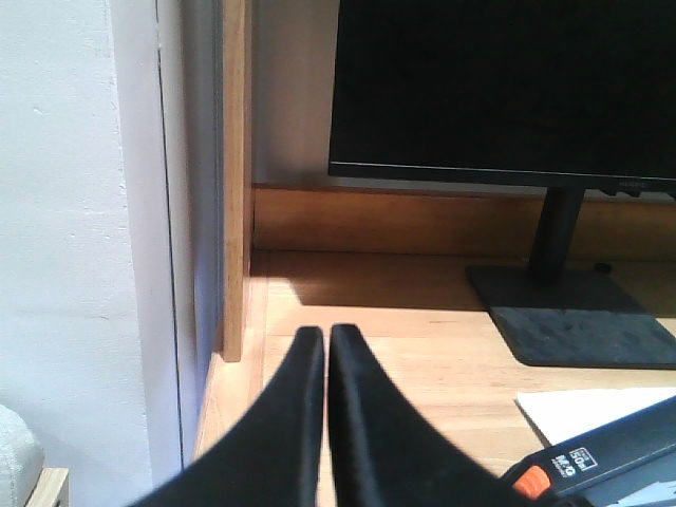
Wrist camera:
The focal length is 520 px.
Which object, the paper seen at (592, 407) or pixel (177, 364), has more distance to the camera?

Pixel (177, 364) is further away.

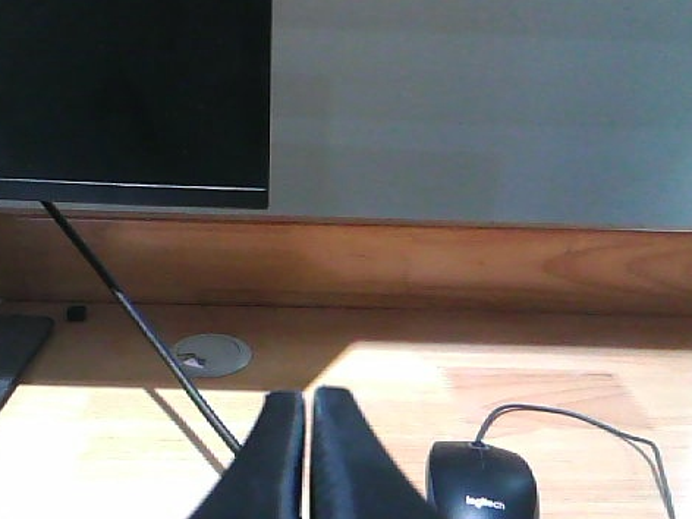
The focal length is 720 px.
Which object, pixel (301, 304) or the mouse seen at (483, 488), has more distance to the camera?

Pixel (301, 304) is further away.

